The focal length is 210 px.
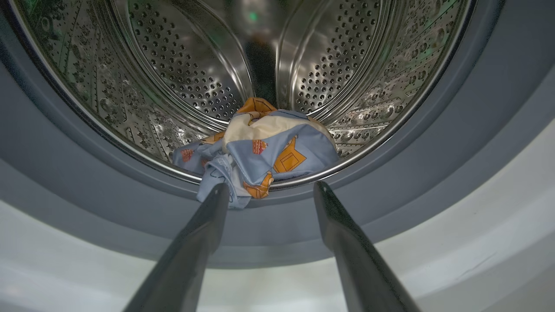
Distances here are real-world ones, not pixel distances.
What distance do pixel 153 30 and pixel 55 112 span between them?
335 millimetres

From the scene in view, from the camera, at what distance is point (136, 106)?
386mm

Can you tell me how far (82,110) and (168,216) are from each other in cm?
11.1

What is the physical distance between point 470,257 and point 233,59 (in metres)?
0.435

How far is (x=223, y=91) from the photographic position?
18.49 inches

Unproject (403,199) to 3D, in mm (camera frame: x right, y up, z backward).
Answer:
(87, -34, -144)

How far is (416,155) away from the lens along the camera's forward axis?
0.159m

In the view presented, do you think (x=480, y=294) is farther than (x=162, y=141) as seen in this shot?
No

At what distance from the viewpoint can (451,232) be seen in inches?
5.87

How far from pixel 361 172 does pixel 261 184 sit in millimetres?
96

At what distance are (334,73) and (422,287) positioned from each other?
396 millimetres

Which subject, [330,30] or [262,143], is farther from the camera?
[330,30]

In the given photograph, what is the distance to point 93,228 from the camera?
4.83 inches

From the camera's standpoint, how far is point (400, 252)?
0.515 ft

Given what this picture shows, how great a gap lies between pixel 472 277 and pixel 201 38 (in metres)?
0.496

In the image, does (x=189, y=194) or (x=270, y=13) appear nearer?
(x=189, y=194)

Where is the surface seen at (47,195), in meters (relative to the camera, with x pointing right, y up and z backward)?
(-0.125, -0.025, -0.113)

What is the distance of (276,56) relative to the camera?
1.335ft

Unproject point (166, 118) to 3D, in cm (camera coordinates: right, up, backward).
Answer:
(-22.2, 6.4, -43.7)

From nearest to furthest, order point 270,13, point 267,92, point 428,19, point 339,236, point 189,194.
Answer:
point 339,236 → point 189,194 → point 428,19 → point 270,13 → point 267,92

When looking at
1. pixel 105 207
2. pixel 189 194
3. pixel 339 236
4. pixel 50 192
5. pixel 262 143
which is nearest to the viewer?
pixel 339 236

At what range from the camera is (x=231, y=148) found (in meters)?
0.223

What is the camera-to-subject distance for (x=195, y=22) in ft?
1.267
